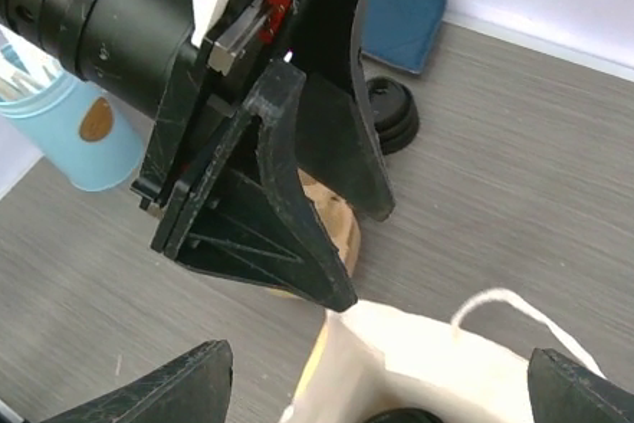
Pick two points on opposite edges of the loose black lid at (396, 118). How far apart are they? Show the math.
True size ≈ 8.5 cm
Edge pixels: (388, 77), (402, 148)
Apparent size = sqrt((402 - 388)^2 + (148 - 77)^2) = 72 px
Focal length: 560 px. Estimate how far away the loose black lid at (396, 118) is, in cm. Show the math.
Depth = focal length * true size / apparent size = 560 * 8.5 / 72 = 66.1 cm
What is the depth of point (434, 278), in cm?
60.2
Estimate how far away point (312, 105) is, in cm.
24.7
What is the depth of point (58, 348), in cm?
63.1
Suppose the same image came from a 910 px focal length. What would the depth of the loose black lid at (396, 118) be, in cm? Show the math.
Depth = focal length * true size / apparent size = 910 * 8.5 / 72 = 107.4 cm
